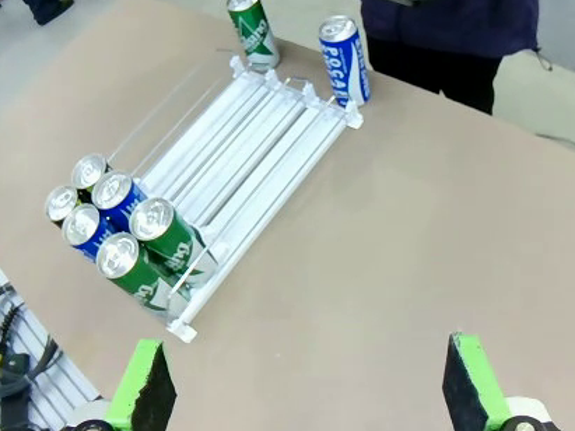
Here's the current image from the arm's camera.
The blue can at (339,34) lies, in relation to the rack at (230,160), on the right side of it in the image.
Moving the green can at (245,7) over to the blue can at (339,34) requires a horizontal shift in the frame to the right.
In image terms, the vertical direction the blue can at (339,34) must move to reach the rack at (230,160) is down.
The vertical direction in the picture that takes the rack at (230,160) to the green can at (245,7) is up.
